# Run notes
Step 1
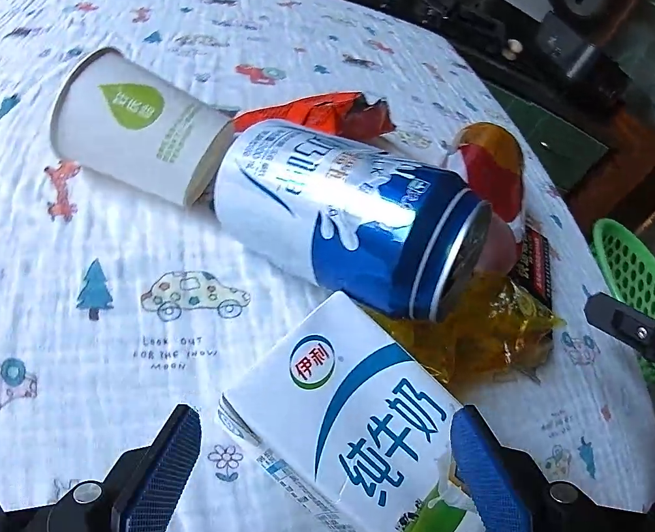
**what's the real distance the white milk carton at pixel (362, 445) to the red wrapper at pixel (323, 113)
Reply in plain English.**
Between the white milk carton at pixel (362, 445) and the red wrapper at pixel (323, 113), the distance is 17.7 cm.

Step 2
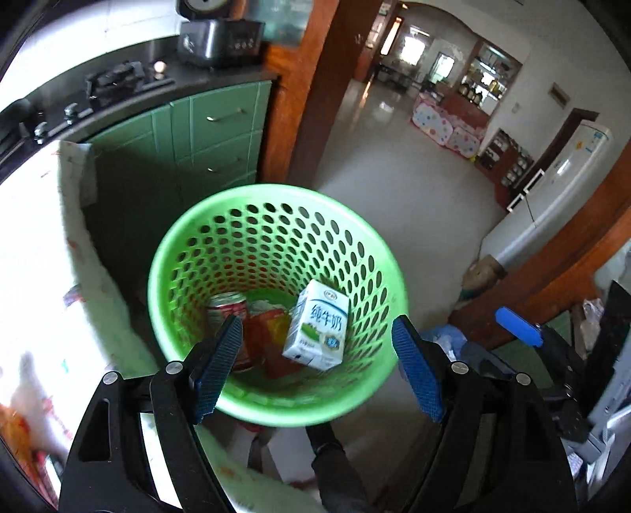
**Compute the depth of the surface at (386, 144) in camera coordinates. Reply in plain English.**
The surface at (386, 144) appears at a camera distance of 230.8 cm.

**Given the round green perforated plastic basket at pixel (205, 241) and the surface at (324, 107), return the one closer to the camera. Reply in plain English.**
From the camera's viewpoint, the closer of the round green perforated plastic basket at pixel (205, 241) and the surface at (324, 107) is the round green perforated plastic basket at pixel (205, 241).

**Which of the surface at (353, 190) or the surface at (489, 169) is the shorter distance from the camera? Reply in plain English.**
Between the surface at (353, 190) and the surface at (489, 169), the lens is nearest to the surface at (353, 190).

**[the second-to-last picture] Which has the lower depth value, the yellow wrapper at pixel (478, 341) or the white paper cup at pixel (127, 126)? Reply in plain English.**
Of the two, the yellow wrapper at pixel (478, 341) and the white paper cup at pixel (127, 126), the one nearest the camera is the white paper cup.

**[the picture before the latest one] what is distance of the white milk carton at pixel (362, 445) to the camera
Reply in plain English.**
The white milk carton at pixel (362, 445) lies at roughly 12.5 cm from the camera.

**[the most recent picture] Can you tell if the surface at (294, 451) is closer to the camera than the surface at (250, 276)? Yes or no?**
No.

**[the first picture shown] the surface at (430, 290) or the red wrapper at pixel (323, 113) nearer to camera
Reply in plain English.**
Looking at the surface at (430, 290) and the red wrapper at pixel (323, 113), the camera sits closer to the surface at (430, 290).

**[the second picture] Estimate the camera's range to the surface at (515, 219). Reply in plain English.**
The z-distance from the camera to the surface at (515, 219) is 132.0 cm.

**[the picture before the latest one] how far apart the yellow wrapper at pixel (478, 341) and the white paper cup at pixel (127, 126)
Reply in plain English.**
The actual distance between the yellow wrapper at pixel (478, 341) and the white paper cup at pixel (127, 126) is close to 20.3 cm.

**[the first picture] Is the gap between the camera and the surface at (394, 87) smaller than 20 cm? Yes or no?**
No.

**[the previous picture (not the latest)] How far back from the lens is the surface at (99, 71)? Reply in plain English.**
Relative to the camera, the surface at (99, 71) sits at a depth of 15.6 cm.

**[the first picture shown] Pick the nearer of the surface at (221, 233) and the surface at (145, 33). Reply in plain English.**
Between the surface at (221, 233) and the surface at (145, 33), the one more in the foreground is the surface at (221, 233).

